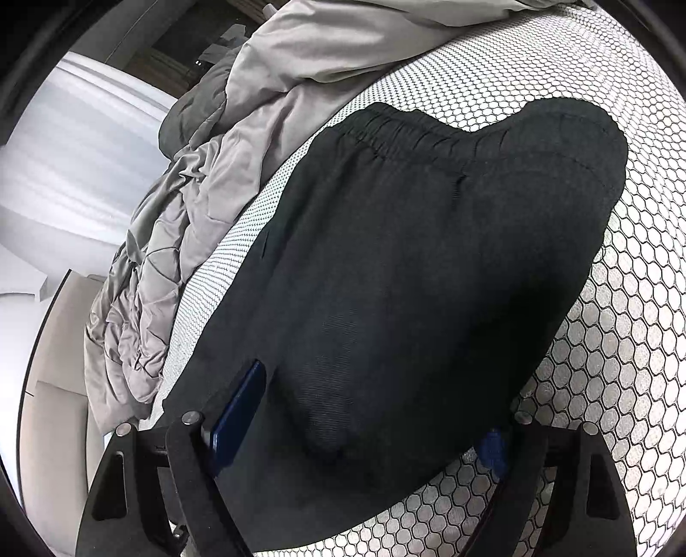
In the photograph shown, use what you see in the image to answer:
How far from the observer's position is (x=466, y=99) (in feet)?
0.516

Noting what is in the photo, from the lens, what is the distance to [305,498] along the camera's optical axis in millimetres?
120

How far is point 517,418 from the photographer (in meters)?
0.069

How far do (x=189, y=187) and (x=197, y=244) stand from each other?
132 millimetres

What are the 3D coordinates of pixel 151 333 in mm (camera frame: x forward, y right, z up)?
(512, -497, -92)

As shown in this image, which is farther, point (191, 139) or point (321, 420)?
point (191, 139)

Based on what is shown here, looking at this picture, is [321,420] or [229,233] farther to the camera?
[229,233]

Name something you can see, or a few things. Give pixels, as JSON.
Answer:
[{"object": "elastic waistband", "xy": [428, 137]}]

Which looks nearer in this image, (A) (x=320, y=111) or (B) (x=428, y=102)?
(B) (x=428, y=102)

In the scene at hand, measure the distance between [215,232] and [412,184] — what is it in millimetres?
428

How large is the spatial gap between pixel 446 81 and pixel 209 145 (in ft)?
1.458

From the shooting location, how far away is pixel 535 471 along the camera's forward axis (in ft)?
0.149

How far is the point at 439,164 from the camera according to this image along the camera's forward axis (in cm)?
12.6

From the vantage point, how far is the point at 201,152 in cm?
42.0

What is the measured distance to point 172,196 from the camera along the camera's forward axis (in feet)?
1.534

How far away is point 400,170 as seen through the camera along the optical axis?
5.50 inches

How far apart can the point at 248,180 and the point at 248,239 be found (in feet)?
0.408

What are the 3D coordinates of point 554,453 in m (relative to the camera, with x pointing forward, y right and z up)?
(0.052, 0.061, -0.048)
